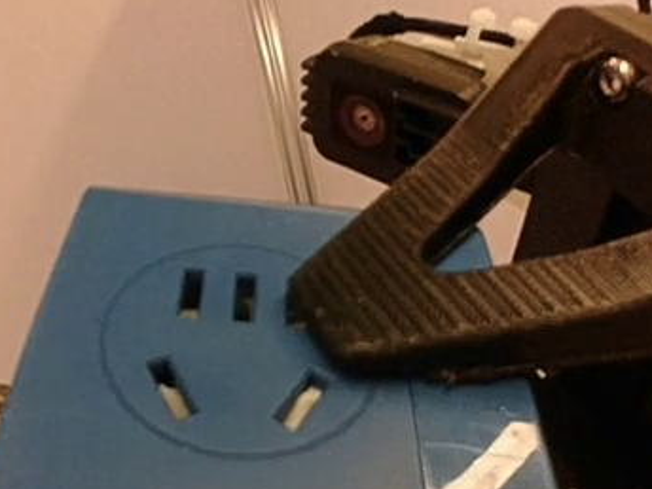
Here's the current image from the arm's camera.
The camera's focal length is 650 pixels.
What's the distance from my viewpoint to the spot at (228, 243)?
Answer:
81mm
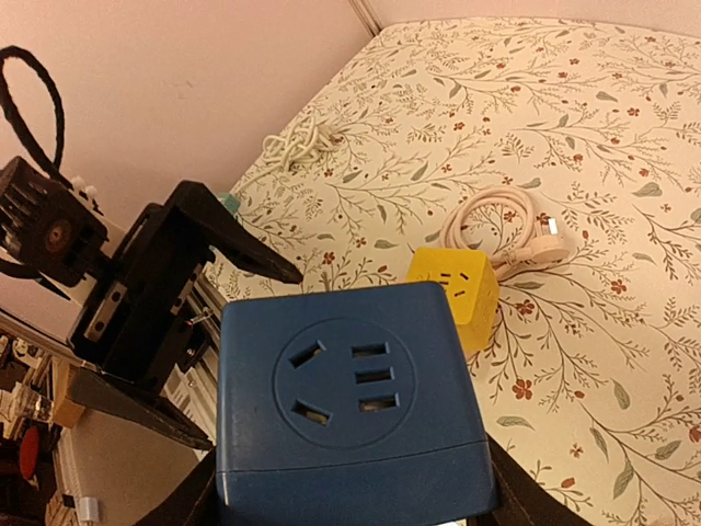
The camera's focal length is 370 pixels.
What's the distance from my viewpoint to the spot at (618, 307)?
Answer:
260mm
